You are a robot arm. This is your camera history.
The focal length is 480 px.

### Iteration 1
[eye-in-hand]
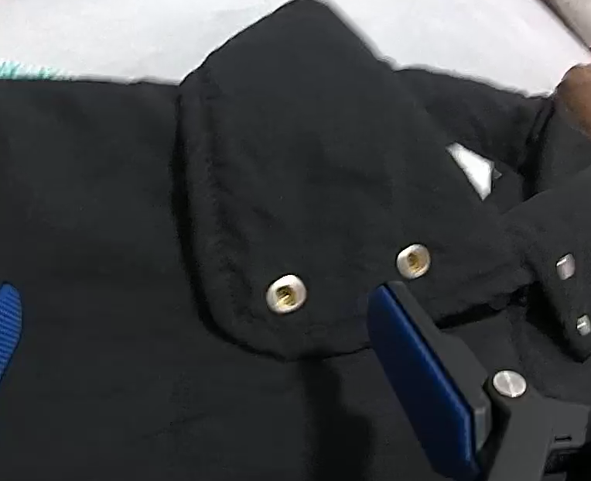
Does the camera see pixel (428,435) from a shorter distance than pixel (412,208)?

Yep


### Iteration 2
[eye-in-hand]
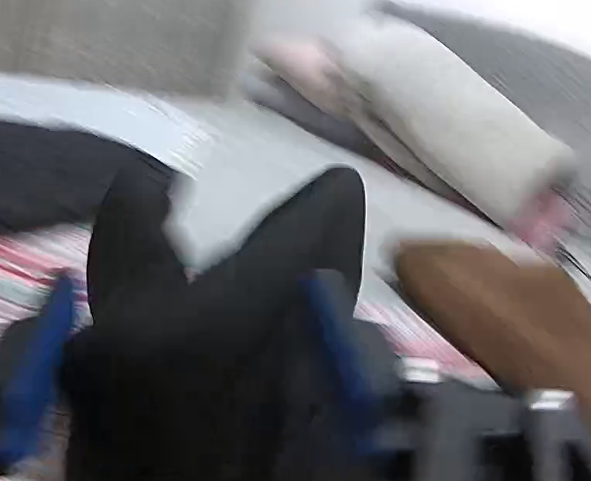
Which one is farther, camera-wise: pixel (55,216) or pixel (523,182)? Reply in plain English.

Farther: pixel (523,182)

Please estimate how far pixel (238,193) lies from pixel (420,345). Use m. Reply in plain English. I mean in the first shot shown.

Looks like 0.069 m.

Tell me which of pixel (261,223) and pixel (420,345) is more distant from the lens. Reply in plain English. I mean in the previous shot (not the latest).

Pixel (261,223), it's more distant.

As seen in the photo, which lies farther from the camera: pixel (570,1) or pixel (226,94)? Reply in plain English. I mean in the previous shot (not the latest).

Pixel (570,1) is more distant.

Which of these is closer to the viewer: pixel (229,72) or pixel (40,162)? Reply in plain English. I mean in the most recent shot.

Looks like pixel (40,162).

